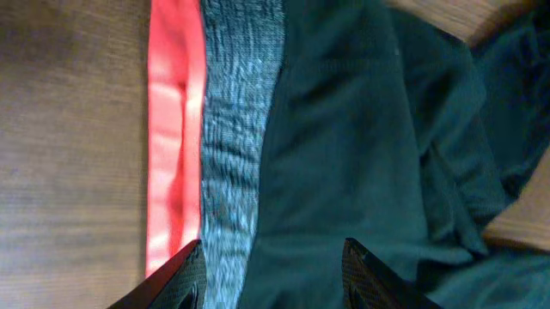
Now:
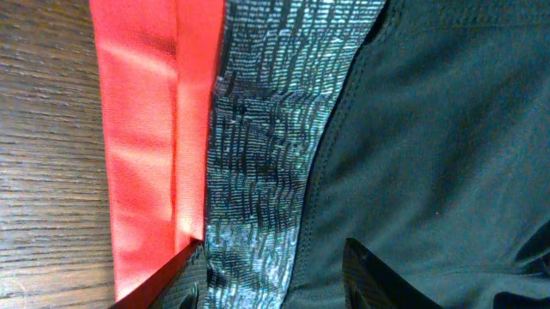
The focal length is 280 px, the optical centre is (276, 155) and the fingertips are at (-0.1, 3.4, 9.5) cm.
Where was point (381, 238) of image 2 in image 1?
[314, 204]
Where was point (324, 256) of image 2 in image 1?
[277, 211]
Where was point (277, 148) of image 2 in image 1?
[238, 137]
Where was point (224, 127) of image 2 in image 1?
[209, 125]
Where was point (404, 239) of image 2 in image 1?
[332, 206]
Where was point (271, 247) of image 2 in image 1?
[240, 201]
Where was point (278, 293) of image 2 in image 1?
[247, 236]
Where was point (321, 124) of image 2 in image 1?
[263, 124]
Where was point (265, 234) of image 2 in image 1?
[236, 191]
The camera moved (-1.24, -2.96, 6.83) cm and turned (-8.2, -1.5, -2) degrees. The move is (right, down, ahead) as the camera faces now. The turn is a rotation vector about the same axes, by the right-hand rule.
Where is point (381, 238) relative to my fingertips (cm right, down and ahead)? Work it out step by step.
Match in image 1: (314, 204)
Lens distortion: small
With the camera's turn undone = (314, 204) rotated by (8.2, 1.5, 2) degrees = (320, 165)
Parallax in y = 165 - 238 = -73 px
Pixels from centre = 165 - 155 = 10 px
Depth = (focal length * move down - pixels from centre * move ahead) / parallax = (280 * (-2.96) - 10 * 6.83) / (-73) = (-828.8 - 68.3) / (-73) = -897.1 / (-73) = 12.3 cm
Right of the camera = (x - centre x) * depth / focal length = (381 - 276) * 12.3 / 280 = 4.6 cm
Down from the camera = (y - centre y) * depth / focal length = (238 - 155) * 12.3 / 280 = 3.6 cm
Offset = (right, down, depth) - fingertips = (4.6, 3.6, 12.3) - (-0.1, 3.4, 9.5) = (4.7, 0.2, 2.8) cm
If I closed now, would that point be between the fingertips? no
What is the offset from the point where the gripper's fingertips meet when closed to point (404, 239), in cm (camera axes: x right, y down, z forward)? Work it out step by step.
Match in image 1: (332, 206)
Lens distortion: small
With the camera's turn undone = (332, 206) rotated by (8.2, 1.5, 2) degrees = (338, 168)
Parallax in y = 168 - 239 = -71 px
Pixels from centre = 168 - 155 = 13 px
Depth = (focal length * move down - pixels from centre * move ahead) / parallax = (280 * (-2.96) - 13 * 6.83) / (-71) = (-828.8 - 88.79) / (-71) = -917.59 / (-71) = 12.9 cm
Right of the camera = (x - centre x) * depth / focal length = (404 - 276) * 12.9 / 280 = 5.9 cm
Down from the camera = (y - centre y) * depth / focal length = (239 - 155) * 12.9 / 280 = 3.9 cm
Offset = (right, down, depth) - fingertips = (5.9, 3.9, 12.9) - (-0.1, 3.4, 9.5) = (6.0, 0.5, 3.4) cm
If I closed now, would that point be between the fingertips? no
